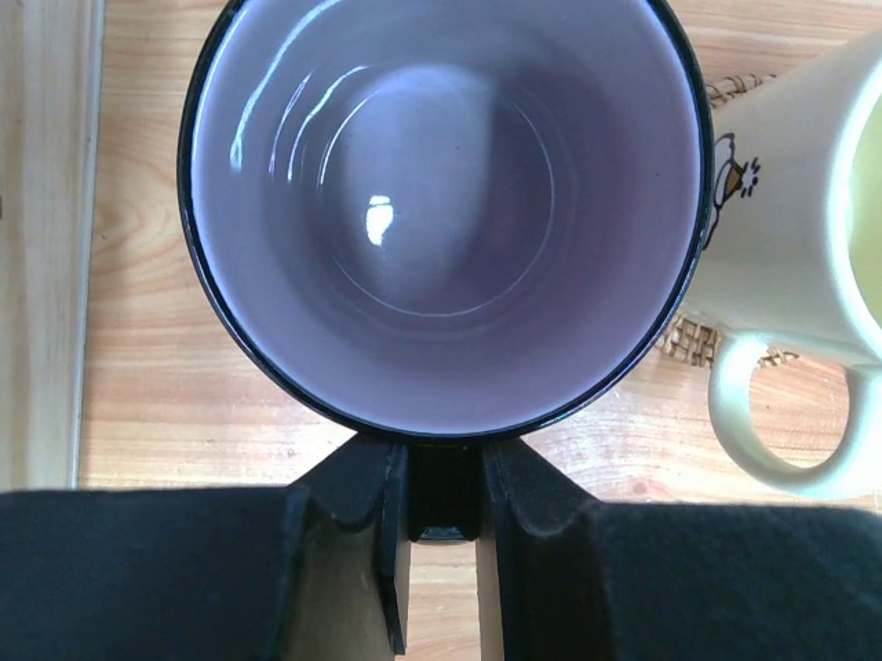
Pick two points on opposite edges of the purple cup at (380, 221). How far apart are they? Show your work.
True span ≈ 8.9 cm
Opposite edges: (183, 221), (706, 221)
Span in pixels = 706 − 183 = 523 px
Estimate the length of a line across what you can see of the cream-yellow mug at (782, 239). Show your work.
True span ≈ 10.5 cm
Opposite edges: (782, 76), (782, 489)
Span in pixels = 489 − 76 = 413 px
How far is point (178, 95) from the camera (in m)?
0.181
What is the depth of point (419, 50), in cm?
12.1
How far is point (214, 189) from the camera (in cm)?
9.3
